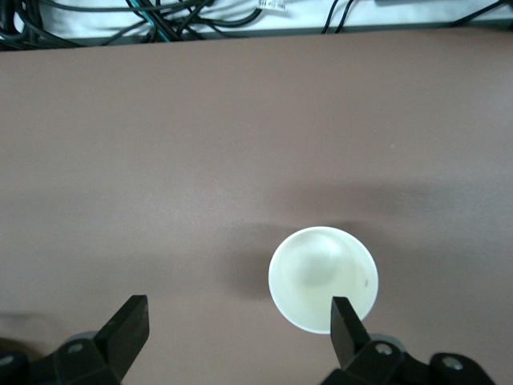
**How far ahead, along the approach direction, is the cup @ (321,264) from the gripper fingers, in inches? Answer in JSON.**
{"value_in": 5.3}

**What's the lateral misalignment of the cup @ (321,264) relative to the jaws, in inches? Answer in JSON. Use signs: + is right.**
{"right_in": 2.8}

